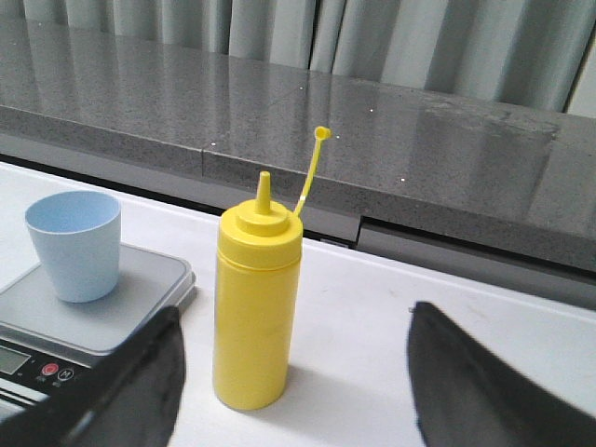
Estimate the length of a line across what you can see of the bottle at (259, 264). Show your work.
Real size ~ 6.0 cm
Edge pixels: (217, 257), (299, 271)
Apparent size = sqrt((299 - 217)**2 + (271 - 257)**2) = 83 px
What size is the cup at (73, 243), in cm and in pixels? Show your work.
Real size ~ 10.0 cm
Edge pixels: (73, 191), (73, 302)
Apparent size = 302 - 191 = 111 px
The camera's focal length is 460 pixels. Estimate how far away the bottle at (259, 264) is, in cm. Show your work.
Depth = focal length * real size / apparent size = 460 * 6.0 / 83 = 33.3 cm
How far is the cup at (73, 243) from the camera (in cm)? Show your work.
Depth = focal length * real size / apparent size = 460 * 10.0 / 111 = 41.4 cm
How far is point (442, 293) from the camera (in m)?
0.549
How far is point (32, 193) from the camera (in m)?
0.661
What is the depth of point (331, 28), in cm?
109.2
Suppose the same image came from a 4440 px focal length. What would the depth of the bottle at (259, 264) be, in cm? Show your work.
Depth = focal length * real size / apparent size = 4440 * 6.0 / 83 = 321.0 cm
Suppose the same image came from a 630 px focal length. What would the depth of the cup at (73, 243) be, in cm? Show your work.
Depth = focal length * real size / apparent size = 630 * 10.0 / 111 = 56.8 cm
